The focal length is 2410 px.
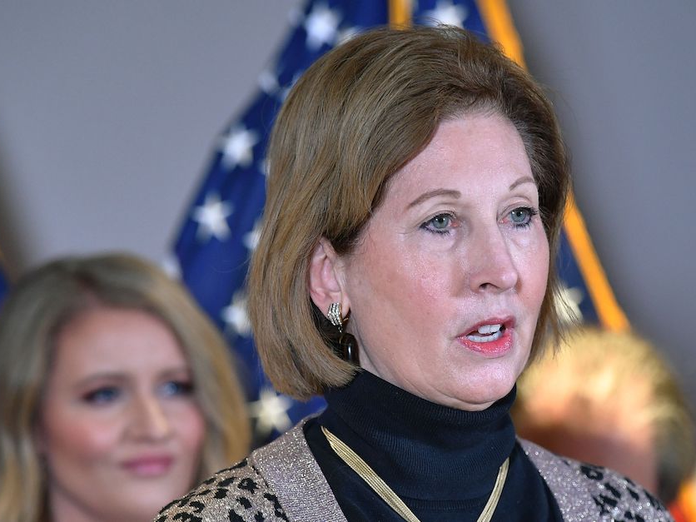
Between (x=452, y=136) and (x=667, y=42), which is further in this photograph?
(x=667, y=42)

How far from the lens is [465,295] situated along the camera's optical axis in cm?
330

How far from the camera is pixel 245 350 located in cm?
716

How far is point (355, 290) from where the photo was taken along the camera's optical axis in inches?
138

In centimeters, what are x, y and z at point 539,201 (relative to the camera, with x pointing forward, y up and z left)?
(392, 10, -31)

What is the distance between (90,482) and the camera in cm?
601

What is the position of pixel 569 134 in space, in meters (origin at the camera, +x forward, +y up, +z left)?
(7.75, 0.41, -0.71)

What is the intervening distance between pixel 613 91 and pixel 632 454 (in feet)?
6.89

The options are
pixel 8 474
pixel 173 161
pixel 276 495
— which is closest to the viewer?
pixel 276 495

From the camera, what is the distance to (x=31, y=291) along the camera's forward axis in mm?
6384

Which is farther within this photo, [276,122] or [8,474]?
[8,474]

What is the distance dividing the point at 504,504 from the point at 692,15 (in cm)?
436

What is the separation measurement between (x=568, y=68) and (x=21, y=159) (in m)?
1.76

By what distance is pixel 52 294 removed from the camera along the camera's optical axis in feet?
20.9

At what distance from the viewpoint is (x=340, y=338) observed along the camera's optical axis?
367 centimetres

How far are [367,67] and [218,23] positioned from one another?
4.25 meters

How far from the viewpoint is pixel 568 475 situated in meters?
3.89

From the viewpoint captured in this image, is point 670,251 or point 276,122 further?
point 670,251

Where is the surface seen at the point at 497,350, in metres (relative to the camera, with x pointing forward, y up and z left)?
(3.35, -0.13, -0.21)

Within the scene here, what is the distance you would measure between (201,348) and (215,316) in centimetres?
73

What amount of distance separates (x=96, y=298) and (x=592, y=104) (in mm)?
2063

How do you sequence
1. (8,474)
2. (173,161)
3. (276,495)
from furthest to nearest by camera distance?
(173,161)
(8,474)
(276,495)

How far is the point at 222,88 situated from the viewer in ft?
25.1
